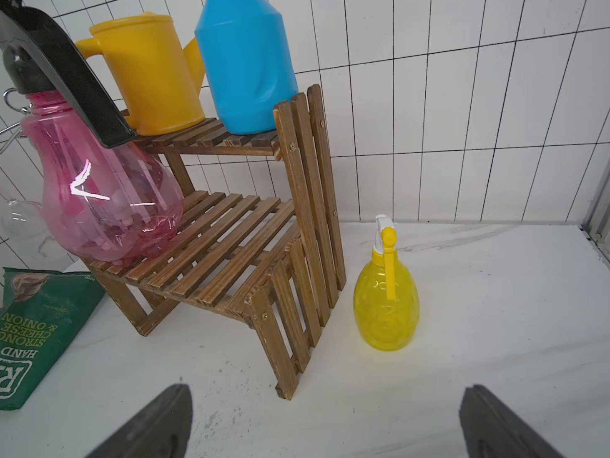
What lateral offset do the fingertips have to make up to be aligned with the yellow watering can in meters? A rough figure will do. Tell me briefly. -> From here, 0.21 m to the left.
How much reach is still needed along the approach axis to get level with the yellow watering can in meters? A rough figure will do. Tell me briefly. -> About 0.34 m along the axis.
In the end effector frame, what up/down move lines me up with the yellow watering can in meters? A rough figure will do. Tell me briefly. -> 0.11 m up.
